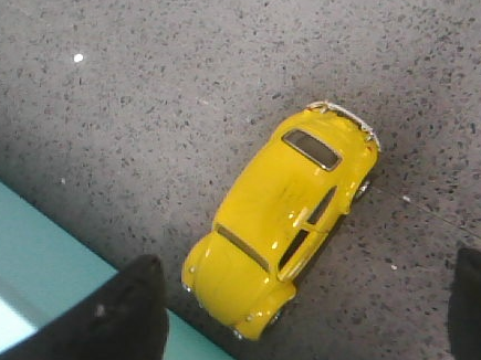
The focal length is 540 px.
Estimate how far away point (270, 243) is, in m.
0.21
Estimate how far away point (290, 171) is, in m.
0.21
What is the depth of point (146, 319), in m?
0.10
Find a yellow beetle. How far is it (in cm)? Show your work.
Position in the image: (303, 181)
Opposite edges: (212, 316), (350, 112)
Size in the image = √((350 - 212)² + (316 - 112)²) = 246 px
True size ≈ 10.4 cm
Distance from the camera = focal length × true size / size in the image = 540 × 10.4 / 246 = 22.8 cm
